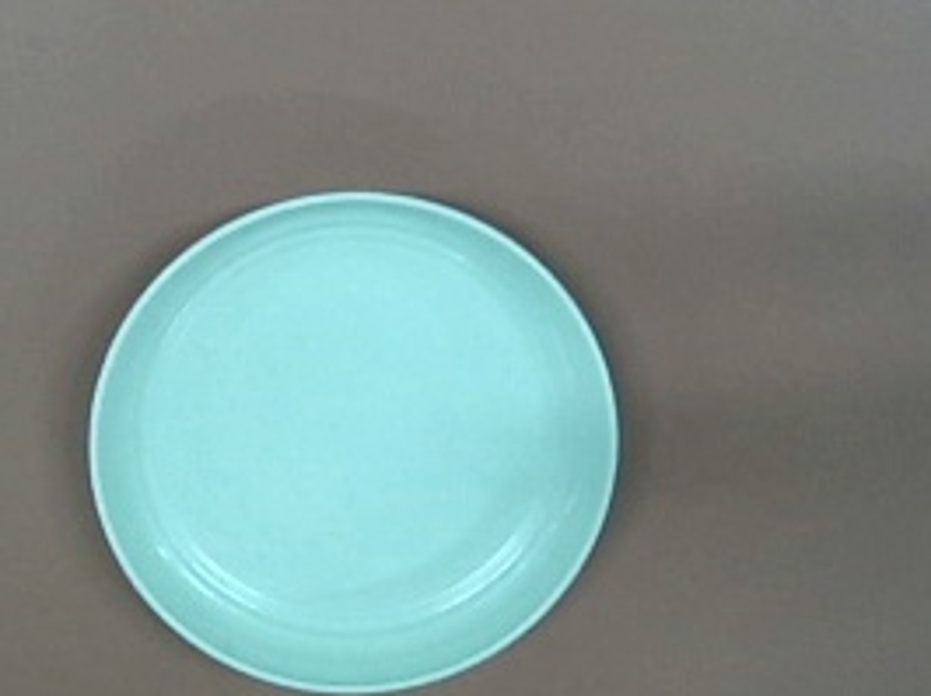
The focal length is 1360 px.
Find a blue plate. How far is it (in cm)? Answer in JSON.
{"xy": [358, 417], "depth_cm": 52.8}
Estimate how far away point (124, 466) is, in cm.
51.5
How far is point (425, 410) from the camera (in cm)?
52.9
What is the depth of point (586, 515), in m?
0.523
